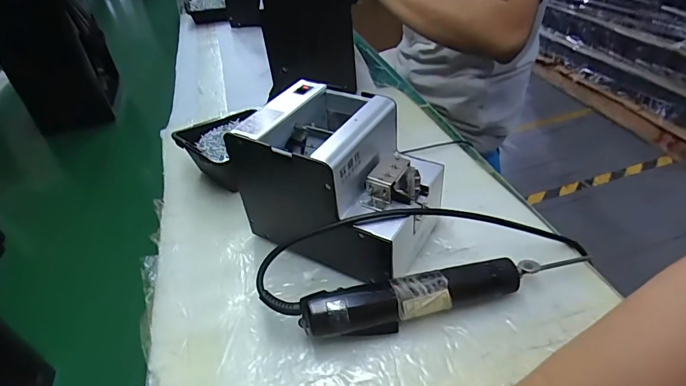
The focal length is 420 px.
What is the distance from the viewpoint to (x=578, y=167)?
1717 mm

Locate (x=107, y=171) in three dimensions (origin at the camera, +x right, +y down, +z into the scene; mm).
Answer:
(-510, -47, 906)

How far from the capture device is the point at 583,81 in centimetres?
199.4

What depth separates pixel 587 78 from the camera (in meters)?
1.984

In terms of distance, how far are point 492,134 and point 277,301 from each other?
2.576 ft

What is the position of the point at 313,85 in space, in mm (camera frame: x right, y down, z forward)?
(-32, -117, 459)

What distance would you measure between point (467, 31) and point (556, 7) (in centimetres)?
164.1

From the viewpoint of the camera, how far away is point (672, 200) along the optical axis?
1.520 meters

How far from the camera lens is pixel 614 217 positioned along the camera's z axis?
1510mm

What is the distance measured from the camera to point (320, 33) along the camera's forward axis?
0.656 meters

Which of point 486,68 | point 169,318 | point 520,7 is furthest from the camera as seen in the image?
point 486,68

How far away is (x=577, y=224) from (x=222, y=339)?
147.9 centimetres

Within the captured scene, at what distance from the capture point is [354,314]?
36.4cm

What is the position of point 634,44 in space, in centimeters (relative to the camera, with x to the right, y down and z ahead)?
(117.6, -59.7, 168.9)

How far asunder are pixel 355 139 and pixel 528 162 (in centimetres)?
156.3

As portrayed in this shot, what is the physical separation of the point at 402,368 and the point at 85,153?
0.814 m

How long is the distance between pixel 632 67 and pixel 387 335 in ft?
6.287

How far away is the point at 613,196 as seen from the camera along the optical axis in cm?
159.6

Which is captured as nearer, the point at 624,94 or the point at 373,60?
the point at 373,60

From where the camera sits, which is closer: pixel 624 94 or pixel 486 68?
pixel 486 68

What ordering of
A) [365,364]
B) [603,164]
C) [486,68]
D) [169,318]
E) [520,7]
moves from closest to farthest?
[365,364]
[169,318]
[520,7]
[486,68]
[603,164]

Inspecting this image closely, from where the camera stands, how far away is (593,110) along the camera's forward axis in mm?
1981

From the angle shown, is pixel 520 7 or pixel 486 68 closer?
pixel 520 7
